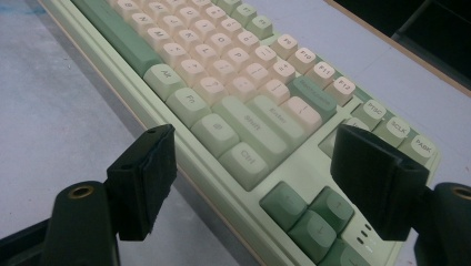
Can you work out the 3D position of the green space bar relative to the camera? Please use x right, y down, z forward and give the numbers in cm.
Answer: (-6.5, -5.6, 15.1)
how far is the Ctrl key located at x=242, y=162 from the camera along each axis (x right, y down, z forward)? give three numbers in cm.
Answer: (0.4, 1.5, 12.3)
